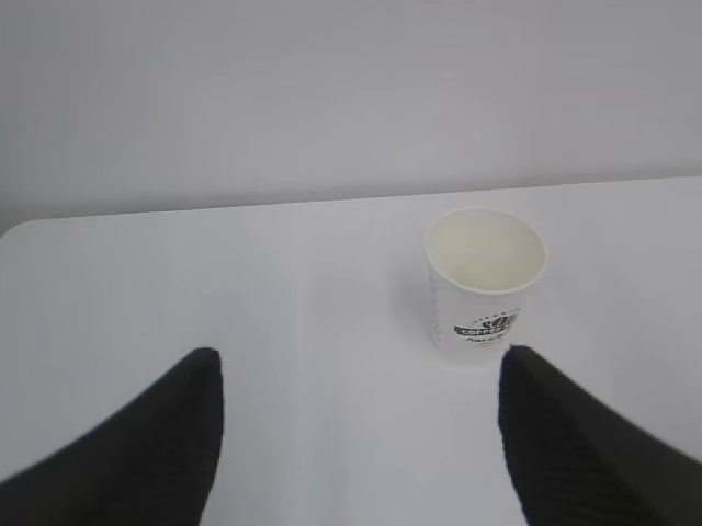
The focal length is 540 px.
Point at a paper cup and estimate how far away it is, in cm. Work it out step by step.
Pixel: (486, 256)
Edges: (482, 208), (493, 344)
Size in the image = √((493 - 482)² + (344 - 208)²) = 136 px
Physical size ≈ 10.6 cm
Depth = focal length × physical size / size in the image = 540 × 10.6 / 136 = 42.1 cm
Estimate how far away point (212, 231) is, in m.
0.579
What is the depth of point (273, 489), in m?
0.389
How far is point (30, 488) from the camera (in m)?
0.069
